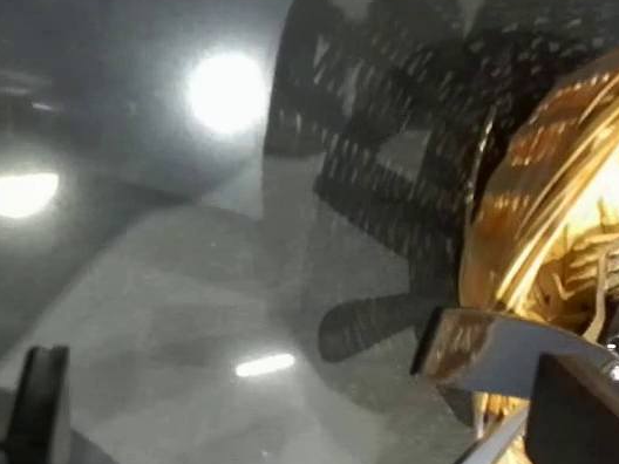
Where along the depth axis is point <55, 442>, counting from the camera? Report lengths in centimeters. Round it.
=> 12
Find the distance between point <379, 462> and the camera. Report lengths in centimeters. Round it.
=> 32
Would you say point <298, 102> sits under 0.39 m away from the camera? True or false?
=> true
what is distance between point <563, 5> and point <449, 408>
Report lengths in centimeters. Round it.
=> 14
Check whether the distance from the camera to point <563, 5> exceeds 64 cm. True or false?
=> false
